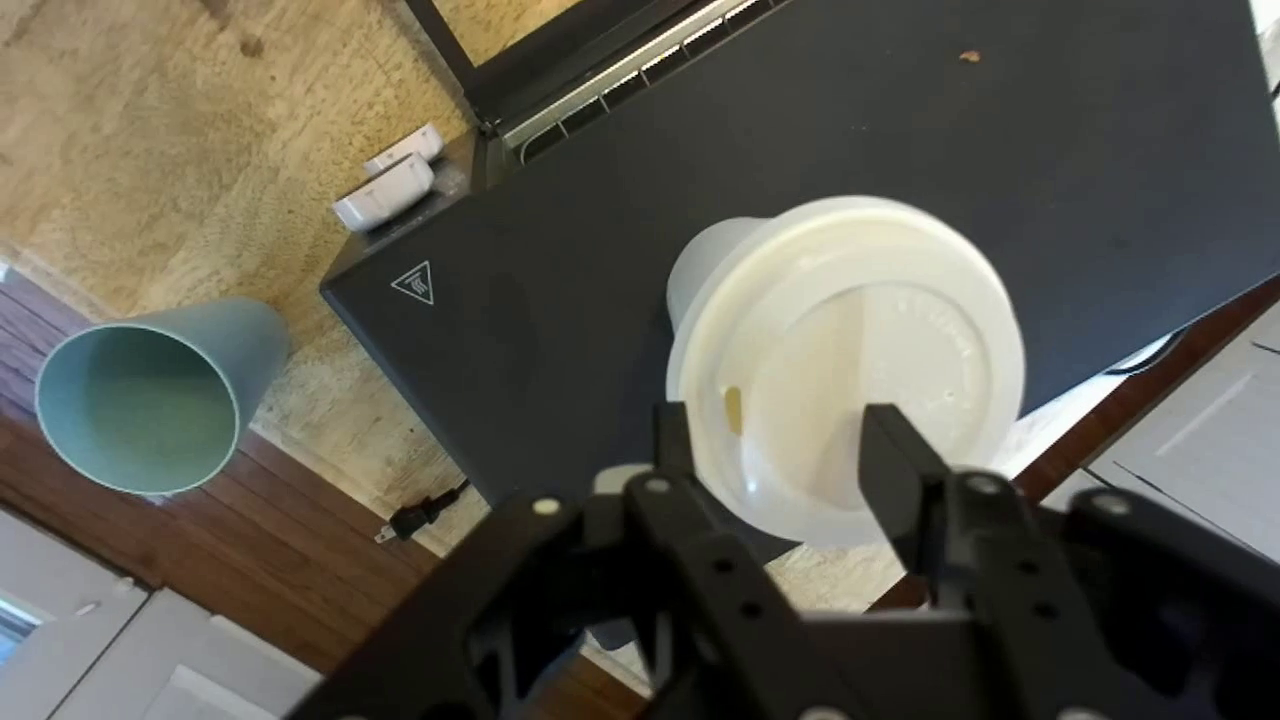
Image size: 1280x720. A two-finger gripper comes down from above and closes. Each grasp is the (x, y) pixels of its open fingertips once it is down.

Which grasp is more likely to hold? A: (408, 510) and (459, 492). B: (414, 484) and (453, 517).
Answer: B

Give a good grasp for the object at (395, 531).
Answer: [[404, 487], [433, 531]]

